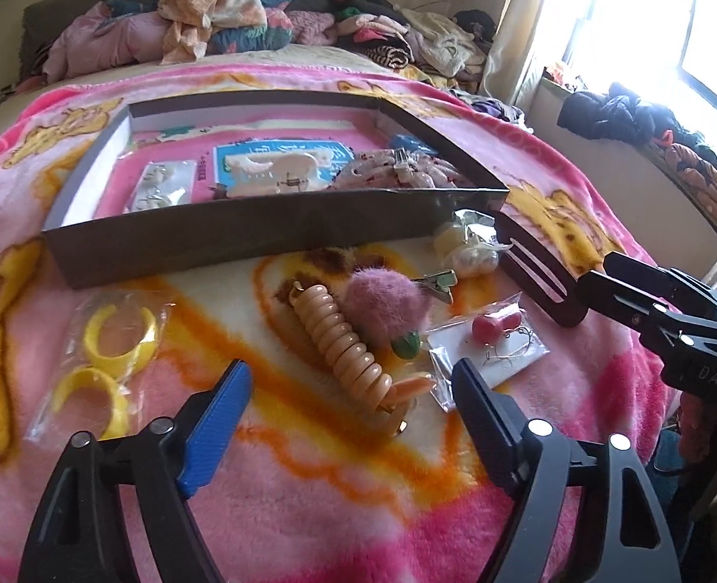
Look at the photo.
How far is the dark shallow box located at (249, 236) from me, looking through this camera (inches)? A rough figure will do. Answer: 6 in
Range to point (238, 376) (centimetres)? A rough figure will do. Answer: 10 cm
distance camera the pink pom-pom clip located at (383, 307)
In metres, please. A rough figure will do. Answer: 0.13 m
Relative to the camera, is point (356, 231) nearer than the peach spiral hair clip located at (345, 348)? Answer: no
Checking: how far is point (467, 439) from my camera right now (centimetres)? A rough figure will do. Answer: 12 cm
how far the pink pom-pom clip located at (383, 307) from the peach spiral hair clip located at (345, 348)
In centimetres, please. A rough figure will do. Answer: 2 cm
